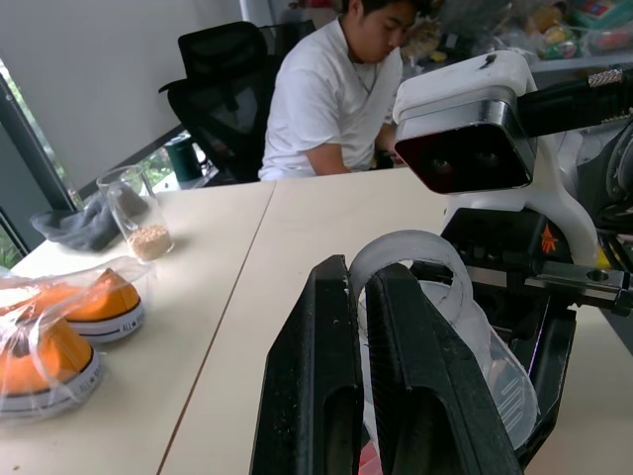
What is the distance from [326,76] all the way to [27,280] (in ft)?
2.44

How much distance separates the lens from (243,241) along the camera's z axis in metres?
0.56

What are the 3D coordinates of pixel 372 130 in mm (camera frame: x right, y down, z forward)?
(144, -293, 1041)

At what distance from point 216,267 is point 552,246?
43.1 centimetres

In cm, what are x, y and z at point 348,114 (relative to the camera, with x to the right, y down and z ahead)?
(7.5, -31.4, 97.3)

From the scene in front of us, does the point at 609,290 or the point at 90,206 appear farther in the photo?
the point at 90,206

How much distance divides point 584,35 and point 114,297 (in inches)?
63.12

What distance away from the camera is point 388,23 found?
0.88 meters

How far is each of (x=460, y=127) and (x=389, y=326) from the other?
81mm

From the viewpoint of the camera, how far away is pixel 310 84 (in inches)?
36.09

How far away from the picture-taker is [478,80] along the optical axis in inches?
4.95

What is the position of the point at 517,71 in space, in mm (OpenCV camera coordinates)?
(64, -54, 124)

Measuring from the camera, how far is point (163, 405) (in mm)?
347

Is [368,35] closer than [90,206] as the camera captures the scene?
No

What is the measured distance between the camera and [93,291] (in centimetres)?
38.7

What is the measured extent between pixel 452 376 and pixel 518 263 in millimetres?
92

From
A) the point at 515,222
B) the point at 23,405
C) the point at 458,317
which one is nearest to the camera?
the point at 458,317

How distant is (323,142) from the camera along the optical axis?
0.94 meters

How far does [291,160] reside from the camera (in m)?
0.99

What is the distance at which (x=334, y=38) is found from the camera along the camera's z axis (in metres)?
0.93

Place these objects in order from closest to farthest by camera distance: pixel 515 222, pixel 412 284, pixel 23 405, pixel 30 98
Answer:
pixel 412 284, pixel 515 222, pixel 23 405, pixel 30 98

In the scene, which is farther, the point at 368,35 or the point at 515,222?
the point at 368,35
